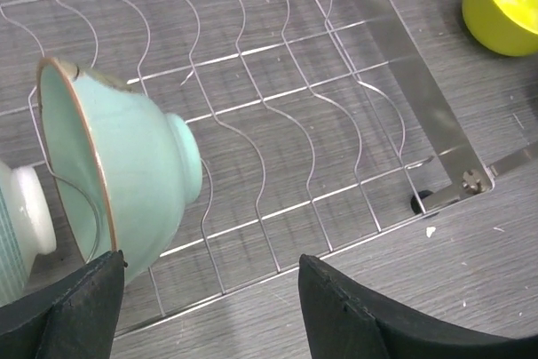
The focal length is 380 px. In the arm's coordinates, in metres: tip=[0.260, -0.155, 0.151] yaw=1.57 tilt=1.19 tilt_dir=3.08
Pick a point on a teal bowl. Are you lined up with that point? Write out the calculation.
Teal bowl: at (121, 146)
Spot straight below the gripper: (185, 297)
Offset right in the picture ~ -0.036 m
Offset up in the picture ~ 0.044 m
Picture right, in the arm's axes = (cos(yaw), sin(yaw)) = (cos(1.57), sin(1.57)) = (0.001, 1.000)
Picture up, in the arm's axes = (-sin(yaw), cos(yaw)) = (-1.000, 0.001)
Move = offset right * picture right + offset up * picture up = -0.036 * (0.001, 1.000) + 0.044 * (-1.000, 0.001) = (-0.044, -0.036) m
New position = tip + move = (0.260, -0.155) + (-0.044, -0.036) = (0.216, -0.191) m
Distance to move = sqrt((-0.044)**2 + (-0.036)**2) = 0.057 m
Lined up (within 0.02 m)? 0.057 >= 0.02, so no
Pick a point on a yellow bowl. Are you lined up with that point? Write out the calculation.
Yellow bowl: at (518, 27)
Spot straight below the gripper: (185, 297)
Offset right in the picture ~ 0.272 m
Offset up in the picture ~ 0.221 m
Picture right, in the arm's axes = (cos(yaw), sin(yaw)) = (cos(1.57), sin(1.57)) = (0.001, 1.000)
Picture up, in the arm's axes = (-sin(yaw), cos(yaw)) = (-1.000, 0.001)
Move = offset right * picture right + offset up * picture up = 0.272 * (0.001, 1.000) + 0.221 * (-1.000, 0.001) = (-0.221, 0.272) m
New position = tip + move = (0.260, -0.155) + (-0.221, 0.272) = (0.039, 0.117) m
Distance to move = sqrt((-0.221)**2 + 0.272**2) = 0.350 m
Lined up (within 0.02 m)? 0.350 >= 0.02, so no
